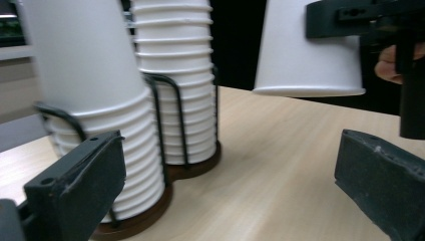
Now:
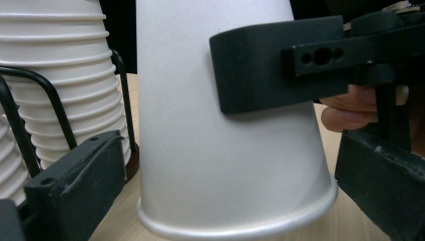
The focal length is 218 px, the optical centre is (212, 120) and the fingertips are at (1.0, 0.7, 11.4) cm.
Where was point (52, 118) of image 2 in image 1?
[175, 111]
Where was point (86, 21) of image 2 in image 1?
[201, 42]
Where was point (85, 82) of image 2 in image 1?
[195, 86]
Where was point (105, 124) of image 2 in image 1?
[204, 118]
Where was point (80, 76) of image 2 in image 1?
[193, 81]
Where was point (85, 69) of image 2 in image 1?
[197, 76]
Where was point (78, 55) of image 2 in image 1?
[194, 66]
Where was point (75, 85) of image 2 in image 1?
[190, 87]
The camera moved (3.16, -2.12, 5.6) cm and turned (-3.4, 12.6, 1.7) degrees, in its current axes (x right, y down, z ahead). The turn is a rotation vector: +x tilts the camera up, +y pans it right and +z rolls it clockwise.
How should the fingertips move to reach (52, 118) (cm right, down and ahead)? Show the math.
Match in image 1: (175, 111)
Lens distortion: small
Corrected for the turn = (175, 111) rotated by (3.4, -12.6, -1.7) degrees = (122, 99)
Disparity in x = 122 − 52 = 70 px
Pixels from centre = 122 − 212 = -90 px
Depth = (focal length × move right − pixels from centre × move ahead) ÷ disparity = (218 × 3.16 − (-90) × 5.6) ÷ 70 = (688.88 − (-504)) ÷ 70 = 1192.88 ÷ 70 = 17.0 cm
Right of the camera = (x − centre x) × depth ÷ focal length = (52 − 212) × 17.0 ÷ 218 = -12.5 cm
Down from the camera = (y − centre y) × depth ÷ focal length = (118 − 120) × 17.0 ÷ 218 = -0.2 cm
Offset = (right, down, depth) − fingertips = (-12.5, -0.2, 17.0) − (1.0, 0.7, 11.4) = (-13.5, -0.9, 5.6) cm
Between the fingers? no
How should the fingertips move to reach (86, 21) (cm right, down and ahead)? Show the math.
Match in image 1: (201, 42)
Lens distortion: small
Corrected for the turn = (201, 42) rotated by (3.4, -12.6, -1.7) degrees = (148, 25)
Disparity in x = 148 − 86 = 62 px
Pixels from centre = 148 − 212 = -64 px
Depth = (focal length × move right − pixels from centre × move ahead) ÷ disparity = (218 × 3.16 − (-64) × 5.6) ÷ 62 = (688.88 − (-358.4)) ÷ 62 = 1047.28 ÷ 62 = 16.9 cm
Right of the camera ≈ -9.9 cm
Down from the camera ≈ -7.8 cm
Offset = (right, down, depth) − fingertips = (-9.9, -7.8, 16.9) − (1.0, 0.7, 11.4) = (-10.9, -8.5, 5.5) cm
Between the fingers? no
